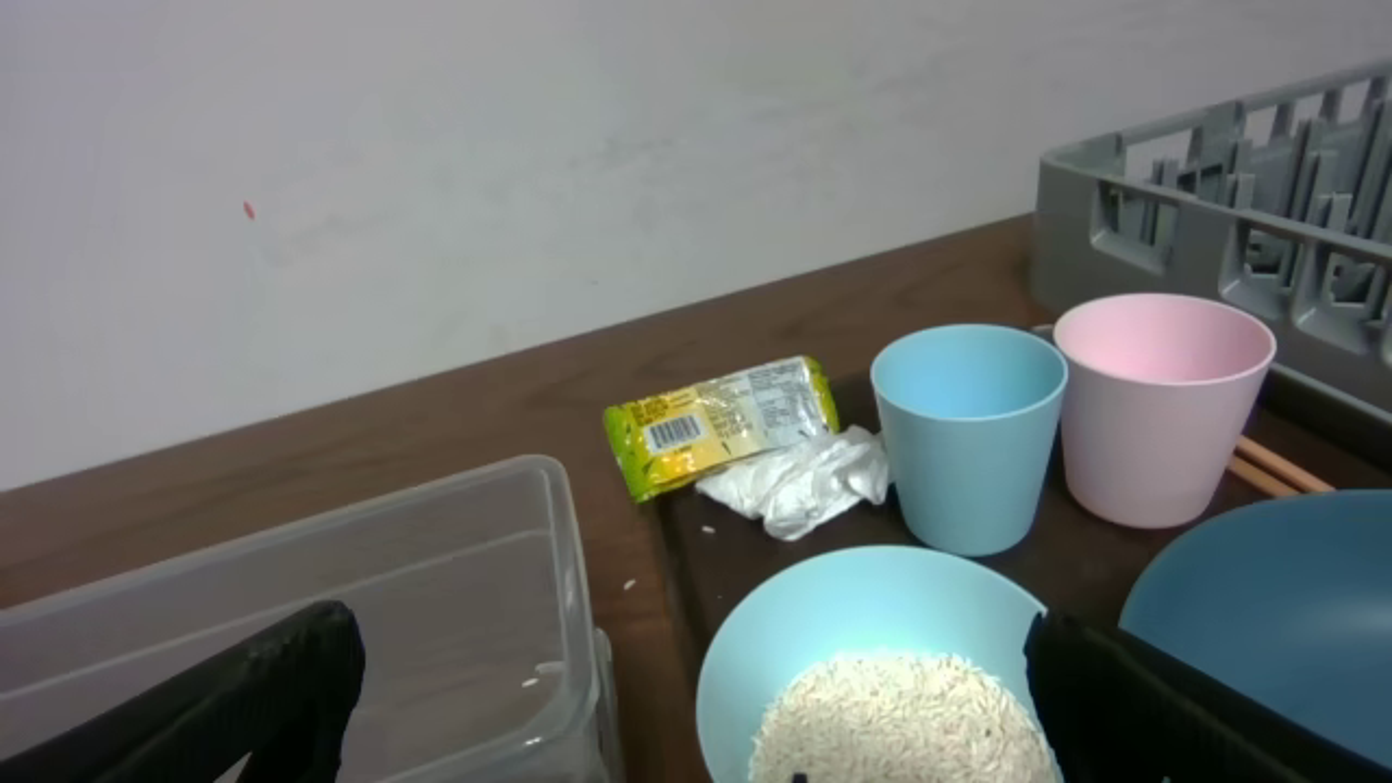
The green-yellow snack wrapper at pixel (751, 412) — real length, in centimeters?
12.6 centimeters end to end.
